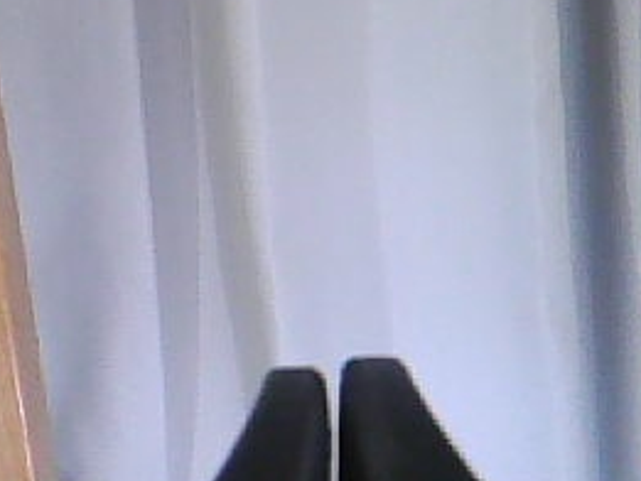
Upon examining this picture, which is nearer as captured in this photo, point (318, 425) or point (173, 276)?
point (318, 425)

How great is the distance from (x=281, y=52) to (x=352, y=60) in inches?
2.65

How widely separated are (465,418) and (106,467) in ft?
0.904

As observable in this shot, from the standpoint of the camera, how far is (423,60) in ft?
2.852

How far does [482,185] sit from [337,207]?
108mm

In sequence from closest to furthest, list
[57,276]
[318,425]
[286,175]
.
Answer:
[318,425], [286,175], [57,276]

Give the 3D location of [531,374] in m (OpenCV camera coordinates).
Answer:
(0.160, 0.100, 0.931)

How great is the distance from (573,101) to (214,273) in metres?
0.311

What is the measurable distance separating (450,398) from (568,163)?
0.200m

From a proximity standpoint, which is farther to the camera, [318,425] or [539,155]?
[539,155]

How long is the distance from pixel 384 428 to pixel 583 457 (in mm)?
886

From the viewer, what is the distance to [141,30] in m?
0.880

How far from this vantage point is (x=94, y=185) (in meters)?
0.908

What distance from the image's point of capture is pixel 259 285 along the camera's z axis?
0.853 metres

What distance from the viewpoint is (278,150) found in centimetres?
83.4

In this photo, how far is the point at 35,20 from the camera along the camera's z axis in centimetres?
86.8

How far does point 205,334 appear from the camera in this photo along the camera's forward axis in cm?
92.9

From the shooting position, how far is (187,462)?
0.961 meters

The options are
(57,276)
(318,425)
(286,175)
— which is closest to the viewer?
(318,425)

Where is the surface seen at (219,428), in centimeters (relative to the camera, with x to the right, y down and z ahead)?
(-7.6, 14.2, 94.3)

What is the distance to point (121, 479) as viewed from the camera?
95.6 cm

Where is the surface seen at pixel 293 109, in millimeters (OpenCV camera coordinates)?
(-18, -91, 839)
